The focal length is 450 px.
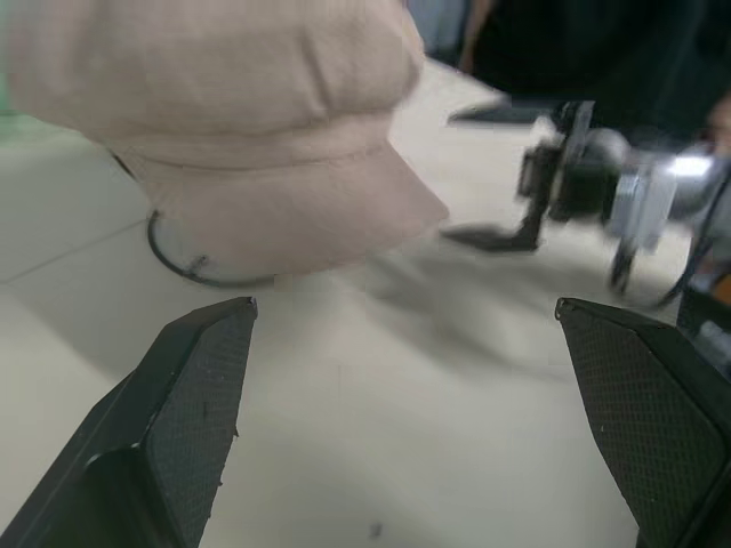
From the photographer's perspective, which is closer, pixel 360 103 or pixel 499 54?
pixel 360 103

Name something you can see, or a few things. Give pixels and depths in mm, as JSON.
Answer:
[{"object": "cap", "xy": [251, 148], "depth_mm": 196}, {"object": "hat stand", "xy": [183, 262], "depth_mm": 326}]

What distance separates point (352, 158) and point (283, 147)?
3.6cm

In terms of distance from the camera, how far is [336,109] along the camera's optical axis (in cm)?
19.8

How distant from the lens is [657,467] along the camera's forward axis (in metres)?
0.069

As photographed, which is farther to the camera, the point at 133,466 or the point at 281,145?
the point at 281,145

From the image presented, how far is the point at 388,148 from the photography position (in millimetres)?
243

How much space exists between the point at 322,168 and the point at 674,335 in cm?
16.7

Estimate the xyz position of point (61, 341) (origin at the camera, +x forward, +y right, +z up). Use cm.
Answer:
(26.4, -18.1, -3.9)

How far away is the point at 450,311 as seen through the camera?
33.9 cm

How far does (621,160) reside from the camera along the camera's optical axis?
27.1cm

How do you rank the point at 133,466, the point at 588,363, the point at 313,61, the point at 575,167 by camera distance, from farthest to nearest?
the point at 575,167, the point at 313,61, the point at 588,363, the point at 133,466

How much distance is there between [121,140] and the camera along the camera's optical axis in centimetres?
19.4

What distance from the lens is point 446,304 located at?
0.343m

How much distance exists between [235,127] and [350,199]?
0.060 m

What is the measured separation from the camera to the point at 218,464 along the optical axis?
7.8cm

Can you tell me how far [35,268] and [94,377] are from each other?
0.338ft

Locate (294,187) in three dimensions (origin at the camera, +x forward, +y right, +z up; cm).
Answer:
(20.6, -3.3, 4.0)
